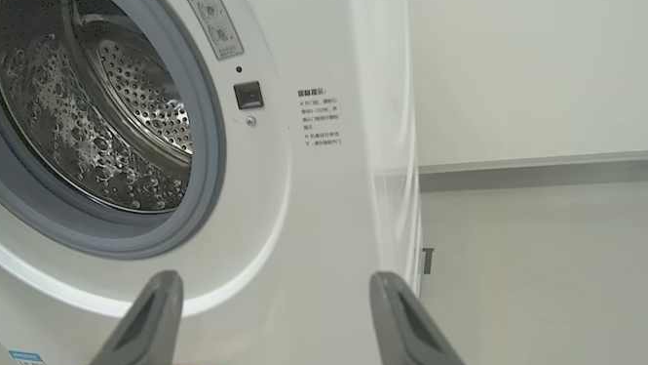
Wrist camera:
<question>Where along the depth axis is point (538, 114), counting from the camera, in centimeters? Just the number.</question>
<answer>100.7</answer>
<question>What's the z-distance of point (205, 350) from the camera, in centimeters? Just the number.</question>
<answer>52.5</answer>
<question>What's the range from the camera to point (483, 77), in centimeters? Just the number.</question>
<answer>99.6</answer>
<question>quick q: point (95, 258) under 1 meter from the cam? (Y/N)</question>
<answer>Y</answer>
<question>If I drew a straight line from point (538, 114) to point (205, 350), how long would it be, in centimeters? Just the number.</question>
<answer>79.2</answer>
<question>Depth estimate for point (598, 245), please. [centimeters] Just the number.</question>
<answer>88.6</answer>
